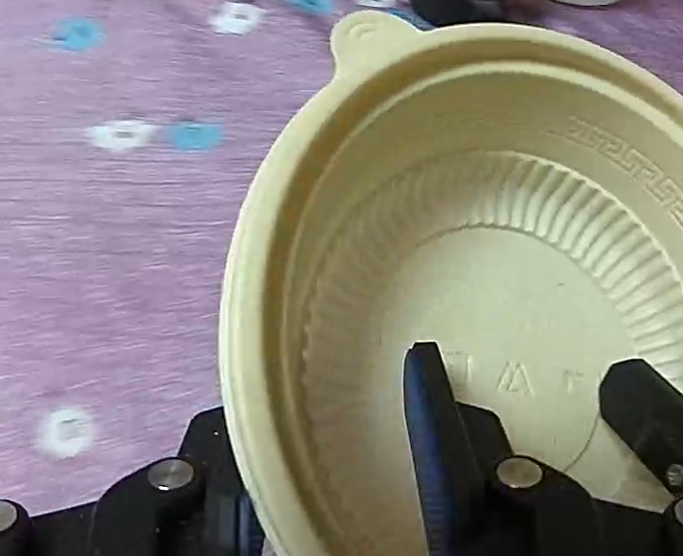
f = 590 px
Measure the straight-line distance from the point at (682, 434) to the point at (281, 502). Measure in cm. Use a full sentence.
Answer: The estimated distance from the point at (281, 502) to the point at (682, 434) is 8.9 centimetres.
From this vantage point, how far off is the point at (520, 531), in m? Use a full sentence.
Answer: From the viewpoint of this photo, the point at (520, 531) is 0.076 metres away.
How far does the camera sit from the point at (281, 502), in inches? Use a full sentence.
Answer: From the lens, the point at (281, 502) is about 3.1 inches away.
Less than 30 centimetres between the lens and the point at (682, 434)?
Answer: yes
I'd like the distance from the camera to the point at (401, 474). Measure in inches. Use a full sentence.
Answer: The estimated depth of the point at (401, 474) from the camera is 4.8 inches.
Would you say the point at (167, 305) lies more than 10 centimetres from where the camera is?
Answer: yes
